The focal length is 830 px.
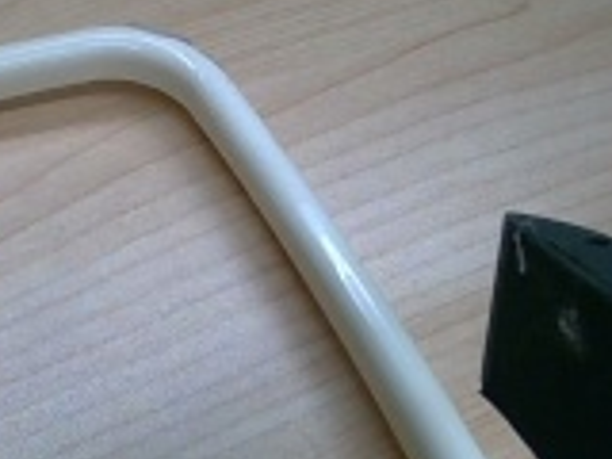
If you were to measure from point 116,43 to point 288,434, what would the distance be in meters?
0.093

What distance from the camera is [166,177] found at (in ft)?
0.593

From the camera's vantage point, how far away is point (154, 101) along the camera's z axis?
0.635ft

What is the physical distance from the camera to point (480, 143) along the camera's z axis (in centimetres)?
20.8

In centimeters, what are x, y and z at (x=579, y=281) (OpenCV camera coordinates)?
(2.7, 0.5, 9.0)

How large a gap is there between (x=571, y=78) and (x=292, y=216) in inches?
4.01

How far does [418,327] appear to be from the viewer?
0.173 m

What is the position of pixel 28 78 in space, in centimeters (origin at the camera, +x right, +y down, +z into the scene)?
(-6.2, -3.4, 17.8)

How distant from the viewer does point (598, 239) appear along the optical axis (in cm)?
9.8

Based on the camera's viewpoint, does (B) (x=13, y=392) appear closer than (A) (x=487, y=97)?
Yes

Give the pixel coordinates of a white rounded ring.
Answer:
(154, 74)

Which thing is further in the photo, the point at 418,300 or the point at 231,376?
the point at 418,300

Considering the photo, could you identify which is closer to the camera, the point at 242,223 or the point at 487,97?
the point at 242,223

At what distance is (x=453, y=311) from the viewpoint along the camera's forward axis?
17.7 centimetres

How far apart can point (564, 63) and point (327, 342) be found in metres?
0.112

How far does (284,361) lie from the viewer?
161 mm

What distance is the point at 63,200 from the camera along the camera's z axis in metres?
0.171
